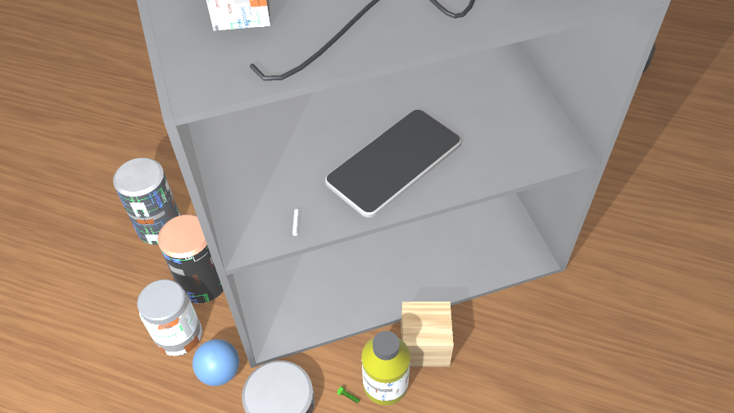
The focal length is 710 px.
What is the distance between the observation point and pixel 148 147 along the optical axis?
3.716ft

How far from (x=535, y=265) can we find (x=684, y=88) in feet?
1.515

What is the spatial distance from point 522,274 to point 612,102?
0.309 meters

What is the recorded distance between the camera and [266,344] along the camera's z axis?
0.917m

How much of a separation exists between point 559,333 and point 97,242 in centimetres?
65.6

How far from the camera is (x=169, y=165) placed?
43.68 inches

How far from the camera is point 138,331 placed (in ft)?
3.082

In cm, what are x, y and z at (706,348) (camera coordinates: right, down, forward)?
(43.5, 18.2, 91.1)

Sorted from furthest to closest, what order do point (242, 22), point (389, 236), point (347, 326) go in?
point (389, 236)
point (347, 326)
point (242, 22)

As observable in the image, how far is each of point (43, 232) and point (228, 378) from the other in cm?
38.8

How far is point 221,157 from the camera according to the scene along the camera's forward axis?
2.671 feet

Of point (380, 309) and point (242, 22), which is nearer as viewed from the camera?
point (242, 22)

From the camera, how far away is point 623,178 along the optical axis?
1080mm

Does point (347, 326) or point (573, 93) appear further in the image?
point (347, 326)

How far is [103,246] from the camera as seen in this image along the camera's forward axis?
1021 millimetres

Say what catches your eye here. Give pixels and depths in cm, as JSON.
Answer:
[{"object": "can", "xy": [146, 197], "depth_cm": 93.2}, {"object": "ball", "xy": [215, 362], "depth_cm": 85.4}, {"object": "phone", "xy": [392, 162], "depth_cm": 79.5}, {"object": "bottle", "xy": [386, 368], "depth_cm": 80.5}]

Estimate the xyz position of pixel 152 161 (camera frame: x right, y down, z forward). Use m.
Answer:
(-0.287, -0.060, 0.954)

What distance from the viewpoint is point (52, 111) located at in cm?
118.5
